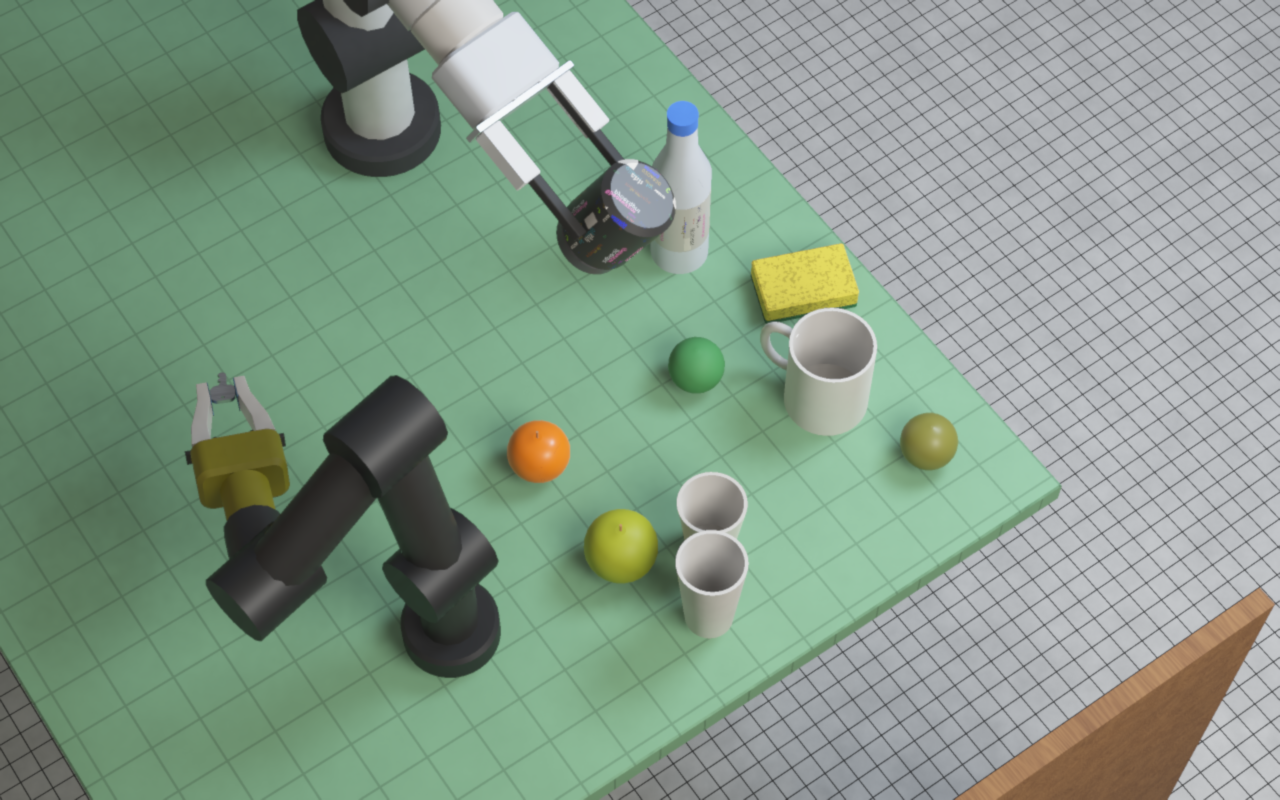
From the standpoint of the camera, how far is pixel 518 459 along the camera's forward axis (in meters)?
2.21

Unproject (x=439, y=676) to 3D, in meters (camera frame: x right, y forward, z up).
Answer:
(-0.187, 2.138, -0.258)

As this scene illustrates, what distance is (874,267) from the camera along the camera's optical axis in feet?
10.42

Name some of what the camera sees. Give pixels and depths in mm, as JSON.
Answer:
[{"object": "key", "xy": [222, 391], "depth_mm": 2163}]

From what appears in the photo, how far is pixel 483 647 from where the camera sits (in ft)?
6.96

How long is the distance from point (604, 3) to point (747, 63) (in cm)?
82.8

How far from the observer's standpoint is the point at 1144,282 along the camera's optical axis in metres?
3.16

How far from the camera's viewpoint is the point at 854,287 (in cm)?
233.1

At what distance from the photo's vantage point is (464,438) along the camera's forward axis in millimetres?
2274

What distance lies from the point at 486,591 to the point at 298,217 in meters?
0.50

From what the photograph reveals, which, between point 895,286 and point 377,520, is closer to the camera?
point 377,520

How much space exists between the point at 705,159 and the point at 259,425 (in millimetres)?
511

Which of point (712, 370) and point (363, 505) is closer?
point (363, 505)

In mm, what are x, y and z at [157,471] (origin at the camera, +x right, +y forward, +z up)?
(-475, 2256, -70)

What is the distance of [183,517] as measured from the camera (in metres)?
2.23

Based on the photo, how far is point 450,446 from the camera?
227.0cm

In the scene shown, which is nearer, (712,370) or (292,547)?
(292,547)

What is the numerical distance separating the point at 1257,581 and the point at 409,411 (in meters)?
1.46
